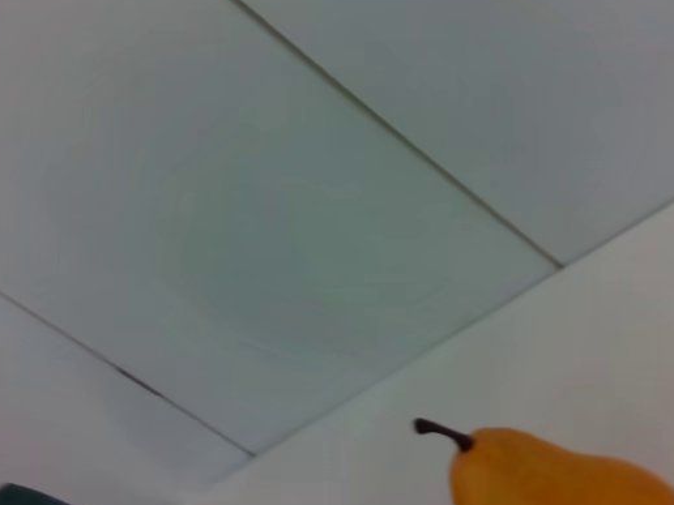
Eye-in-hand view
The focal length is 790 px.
Does the camera see the surface at [361, 251] at a greater distance than the surface at [285, 82]?
(A) Yes
(B) No
-> (A) Yes
Report the depth value at the surface at [38, 13].
(A) 637 mm
(B) 430 mm
(C) 290 mm
-> (B) 430 mm
How much larger is the depth of the surface at [332, 351] than that of the surface at [320, 120]?
(A) 295 mm
(B) 64 mm
(C) 138 mm
(D) 30 mm
-> (C) 138 mm
Depth estimate for the surface at [184, 0], please.
(A) 399 mm
(B) 785 mm
-> (A) 399 mm
What's the depth to the surface at [641, 393]?
(A) 376 mm
(B) 1186 mm
(C) 667 mm
-> (A) 376 mm
Let me check the distance from the surface at [332, 351] to the surface at [361, 251].
(A) 25 mm
(B) 52 mm
(C) 108 mm
-> (C) 108 mm
